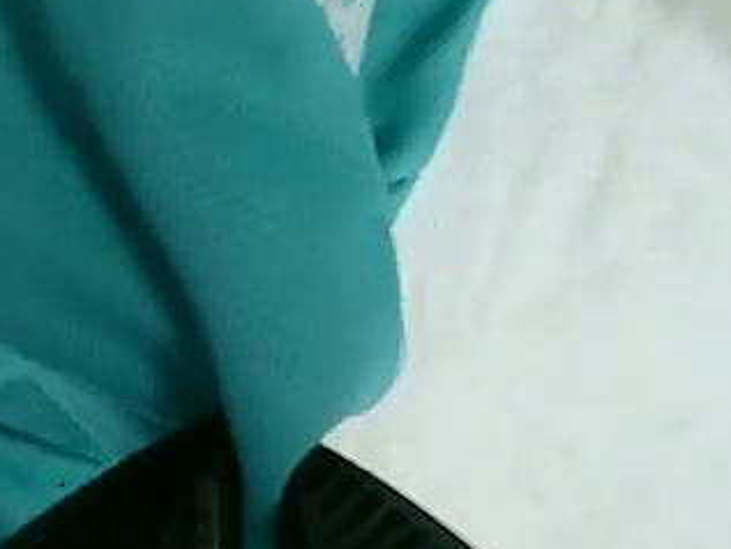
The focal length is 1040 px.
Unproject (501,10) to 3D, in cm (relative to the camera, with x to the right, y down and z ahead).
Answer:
(2.1, -4.1, 16.6)

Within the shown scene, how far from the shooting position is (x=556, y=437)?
0.647 feet

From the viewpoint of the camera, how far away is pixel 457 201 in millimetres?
179

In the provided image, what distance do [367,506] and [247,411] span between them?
2.3cm

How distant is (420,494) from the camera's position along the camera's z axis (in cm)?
20.2

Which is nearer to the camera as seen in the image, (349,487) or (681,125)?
(349,487)

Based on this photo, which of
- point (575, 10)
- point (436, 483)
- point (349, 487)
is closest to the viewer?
point (349, 487)

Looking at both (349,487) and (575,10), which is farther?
(575,10)

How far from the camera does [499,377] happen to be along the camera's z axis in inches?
7.56

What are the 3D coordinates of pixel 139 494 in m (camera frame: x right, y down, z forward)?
(-0.025, 0.025, 0.115)

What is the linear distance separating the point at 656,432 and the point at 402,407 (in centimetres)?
4.7

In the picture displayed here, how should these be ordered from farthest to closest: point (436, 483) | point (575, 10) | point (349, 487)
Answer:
1. point (436, 483)
2. point (575, 10)
3. point (349, 487)

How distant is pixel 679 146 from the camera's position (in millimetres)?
175

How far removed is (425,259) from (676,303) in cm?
4.5

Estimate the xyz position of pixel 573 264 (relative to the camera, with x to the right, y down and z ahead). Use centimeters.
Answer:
(3.6, -0.2, 18.3)

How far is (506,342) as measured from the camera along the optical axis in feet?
0.621

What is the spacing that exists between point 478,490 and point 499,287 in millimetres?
43

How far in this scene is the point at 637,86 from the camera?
0.171 m

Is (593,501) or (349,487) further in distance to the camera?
(593,501)

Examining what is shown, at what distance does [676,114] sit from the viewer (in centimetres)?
17.3

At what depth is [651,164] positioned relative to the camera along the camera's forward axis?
0.176 metres
